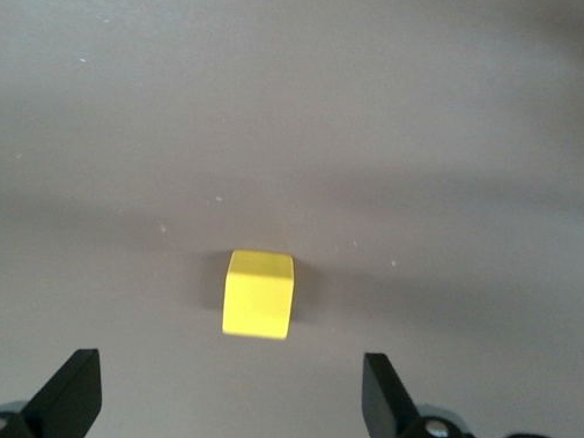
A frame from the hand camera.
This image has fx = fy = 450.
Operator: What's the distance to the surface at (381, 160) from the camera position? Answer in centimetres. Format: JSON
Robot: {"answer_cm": 34.9}
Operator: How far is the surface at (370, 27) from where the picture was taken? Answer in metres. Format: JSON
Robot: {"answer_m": 0.318}
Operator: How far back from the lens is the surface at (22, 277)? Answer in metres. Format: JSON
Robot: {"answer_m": 0.376}
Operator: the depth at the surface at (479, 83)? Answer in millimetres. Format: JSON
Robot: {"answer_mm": 332}
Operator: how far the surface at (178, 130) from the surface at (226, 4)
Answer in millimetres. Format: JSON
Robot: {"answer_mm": 98}
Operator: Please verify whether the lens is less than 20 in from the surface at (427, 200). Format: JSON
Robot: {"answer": true}
